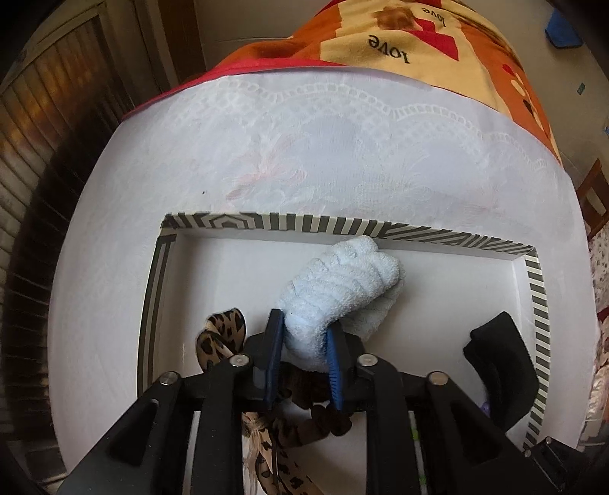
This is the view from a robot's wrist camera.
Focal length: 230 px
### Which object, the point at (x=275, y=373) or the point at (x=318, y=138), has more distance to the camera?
the point at (x=318, y=138)

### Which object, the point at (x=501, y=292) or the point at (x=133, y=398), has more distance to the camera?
the point at (x=501, y=292)

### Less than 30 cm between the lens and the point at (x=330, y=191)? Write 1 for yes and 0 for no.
1

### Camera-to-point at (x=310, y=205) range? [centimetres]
around 16.9 cm

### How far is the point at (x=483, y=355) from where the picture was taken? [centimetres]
around 12.9 cm

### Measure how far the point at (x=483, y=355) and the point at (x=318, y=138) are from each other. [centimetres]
around 21.8 cm

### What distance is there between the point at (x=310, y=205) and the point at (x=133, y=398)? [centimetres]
around 20.4 cm

